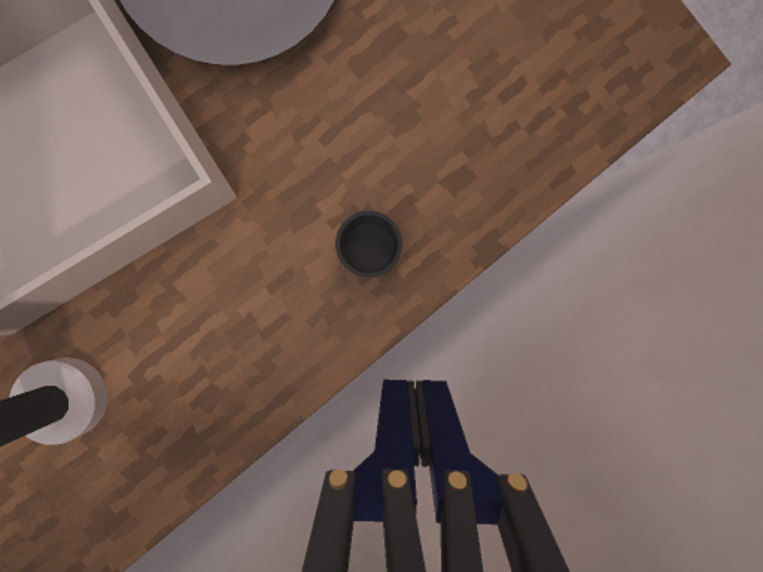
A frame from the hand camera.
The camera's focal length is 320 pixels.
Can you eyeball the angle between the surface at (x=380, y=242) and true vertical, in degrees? 90 degrees
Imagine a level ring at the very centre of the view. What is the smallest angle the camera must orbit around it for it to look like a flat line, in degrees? 89 degrees
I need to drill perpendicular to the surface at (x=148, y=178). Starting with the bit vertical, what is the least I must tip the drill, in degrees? 0 degrees
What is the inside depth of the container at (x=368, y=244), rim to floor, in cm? 3 cm
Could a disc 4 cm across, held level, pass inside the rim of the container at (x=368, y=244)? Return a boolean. True
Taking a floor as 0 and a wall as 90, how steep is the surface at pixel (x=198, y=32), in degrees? 18 degrees
